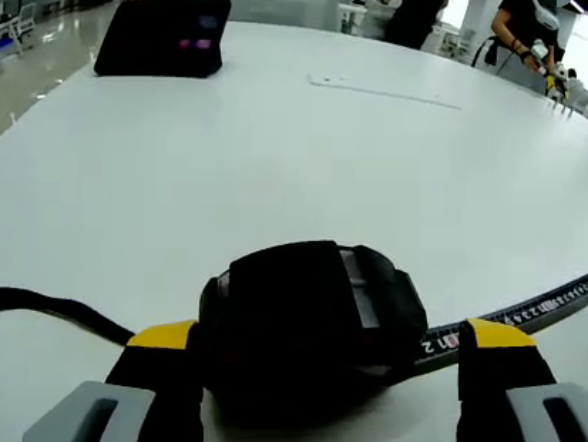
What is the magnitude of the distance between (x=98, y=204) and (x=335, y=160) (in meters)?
0.223

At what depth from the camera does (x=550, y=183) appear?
33.8cm

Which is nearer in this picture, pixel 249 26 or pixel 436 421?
pixel 436 421

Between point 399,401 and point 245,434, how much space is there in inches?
3.16

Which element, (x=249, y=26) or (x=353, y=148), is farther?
(x=249, y=26)

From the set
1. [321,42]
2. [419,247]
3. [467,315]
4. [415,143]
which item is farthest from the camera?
[321,42]

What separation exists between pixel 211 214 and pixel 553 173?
52.1cm

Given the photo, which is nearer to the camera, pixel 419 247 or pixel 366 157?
pixel 419 247

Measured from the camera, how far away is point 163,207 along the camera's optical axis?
0.217 m

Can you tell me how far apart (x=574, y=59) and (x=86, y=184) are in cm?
645.1

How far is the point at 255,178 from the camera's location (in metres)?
0.256

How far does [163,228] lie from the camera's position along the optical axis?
20.2 cm

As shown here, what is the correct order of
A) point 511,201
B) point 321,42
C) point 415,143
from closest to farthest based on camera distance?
point 511,201 < point 415,143 < point 321,42

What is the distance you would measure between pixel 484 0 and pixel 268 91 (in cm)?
582.6

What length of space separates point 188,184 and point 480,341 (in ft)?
0.747

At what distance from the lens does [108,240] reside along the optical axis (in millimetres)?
186

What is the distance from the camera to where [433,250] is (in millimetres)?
218

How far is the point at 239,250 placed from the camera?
0.653 feet

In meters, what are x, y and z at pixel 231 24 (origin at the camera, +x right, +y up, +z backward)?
(-0.227, 0.614, -0.808)

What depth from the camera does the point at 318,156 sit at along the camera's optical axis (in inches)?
11.60

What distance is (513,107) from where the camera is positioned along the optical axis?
2.075ft

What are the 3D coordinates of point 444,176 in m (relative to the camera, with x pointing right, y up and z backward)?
(0.166, 0.048, -0.300)

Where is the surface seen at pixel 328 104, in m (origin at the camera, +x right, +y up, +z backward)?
(0.045, 0.161, -0.396)
